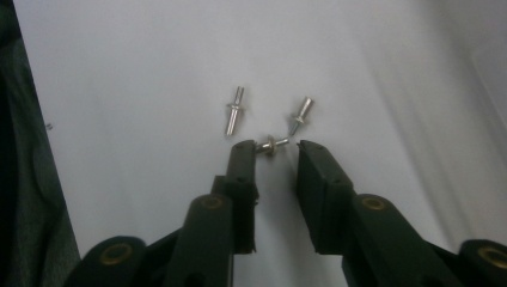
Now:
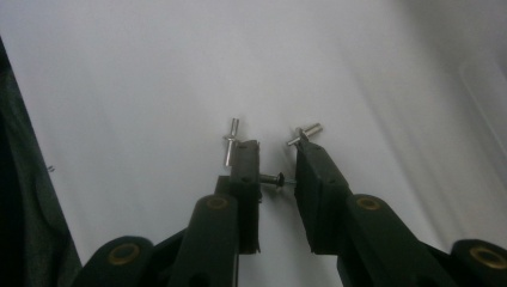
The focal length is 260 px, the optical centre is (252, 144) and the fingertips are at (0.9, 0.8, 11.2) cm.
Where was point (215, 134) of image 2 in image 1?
[218, 103]
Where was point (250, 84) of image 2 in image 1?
[257, 55]
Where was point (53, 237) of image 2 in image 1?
[46, 208]
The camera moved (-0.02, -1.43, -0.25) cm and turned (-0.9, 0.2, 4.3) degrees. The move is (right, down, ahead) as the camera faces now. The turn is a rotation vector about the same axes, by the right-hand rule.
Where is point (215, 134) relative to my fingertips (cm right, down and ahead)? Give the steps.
Match in image 1: (218, 103)
Lens distortion: small
Corrected for the turn = (218, 103) rotated by (0.9, -0.2, -4.3) degrees = (214, 101)
Parallax in y = 101 - 134 = -33 px
Pixels from centre = 101 - 144 = -43 px
Depth = (focal length · move down - pixels from centre · move ahead) / parallax = (260 · (-1.43) - (-43) · (-0.25)) / (-33) = (-371.8 - 10.75) / (-33) = -382.55 / (-33) = 11.6 cm
Right of the camera = (x - centre x) · depth / focal length = (215 - 252) · 11.6 / 260 = -1.7 cm
Down from the camera = (y - centre y) · depth / focal length = (134 - 144) · 11.6 / 260 = -0.4 cm
From the fingertips = (right, down, depth) - fingertips = (-1.7, -0.4, 11.6) - (0.9, 0.8, 11.2) = (-2.6, -1.2, 0.4) cm
Between the fingers? maybe
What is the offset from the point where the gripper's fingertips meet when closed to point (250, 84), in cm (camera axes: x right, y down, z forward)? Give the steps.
Match in image 1: (257, 55)
Lens distortion: small
Corrected for the turn = (257, 55) rotated by (0.9, -0.2, -4.3) degrees = (249, 50)
Parallax in y = 50 - 84 = -34 px
Pixels from centre = 50 - 144 = -94 px
Depth = (focal length · move down - pixels from centre · move ahead) / parallax = (260 · (-1.43) - (-94) · (-0.25)) / (-34) = (-371.8 - 23.5) / (-34) = -395.3 / (-34) = 11.6 cm
Right of the camera = (x - centre x) · depth / focal length = (250 - 252) · 11.6 / 260 = -0.1 cm
Down from the camera = (y - centre y) · depth / focal length = (84 - 144) · 11.6 / 260 = -2.7 cm
From the fingertips = (right, down, depth) - fingertips = (-0.1, -2.7, 11.6) - (0.9, 0.8, 11.2) = (-1.0, -3.5, 0.4) cm
Between the fingers? no
